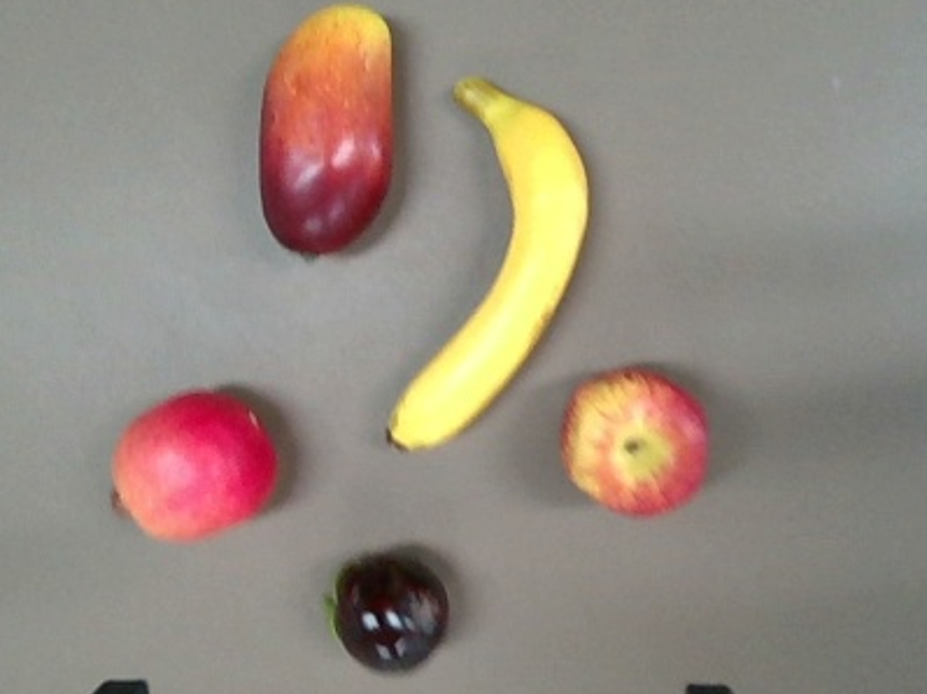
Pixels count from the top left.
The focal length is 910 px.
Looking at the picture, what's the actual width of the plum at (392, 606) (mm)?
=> Best guess: 58 millimetres.
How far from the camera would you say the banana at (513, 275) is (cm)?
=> Around 44.0 centimetres.
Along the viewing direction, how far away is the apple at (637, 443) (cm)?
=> Its depth is about 41.4 centimetres.
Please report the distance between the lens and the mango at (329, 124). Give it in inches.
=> That's 16.5 inches.
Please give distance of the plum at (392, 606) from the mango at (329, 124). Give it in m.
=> Roughly 0.236 metres in a straight line.
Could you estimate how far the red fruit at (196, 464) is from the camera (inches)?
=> 17.3 inches, roughly.
